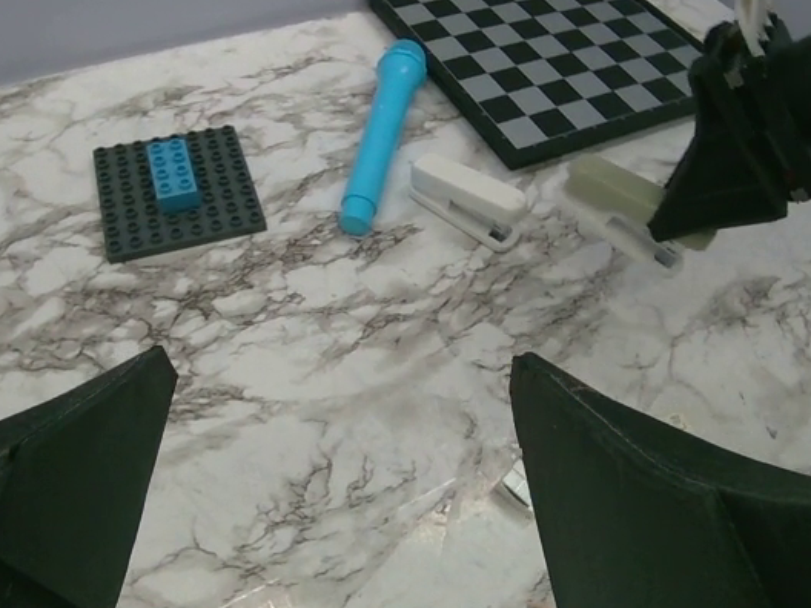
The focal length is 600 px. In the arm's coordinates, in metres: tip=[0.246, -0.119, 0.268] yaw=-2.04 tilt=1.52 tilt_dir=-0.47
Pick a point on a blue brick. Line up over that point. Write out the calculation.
Blue brick: pixel (172, 177)
Where the gripper would land: (329, 581)
Error right in the image ~ -0.139 m
Error up in the image ~ 0.294 m
Image right, in the arm's axes = (cos(yaw), sin(yaw)) = (cos(-2.04), sin(-2.04)) = (-0.452, -0.892)
Image up, in the arm's axes = (-sin(yaw), cos(yaw)) = (0.892, -0.452)
Move = error right * image right + error up * image up = -0.139 * (-0.452, -0.892) + 0.294 * (0.892, -0.452) = (0.325, -0.009) m
Target = tip + move = (0.246, -0.119) + (0.325, -0.009) = (0.571, -0.128) m
Length of the move = sqrt(0.325**2 + (-0.009)**2) = 0.325 m
Lined up before moving (within 0.02 m)? 0.325 >= 0.02, so no
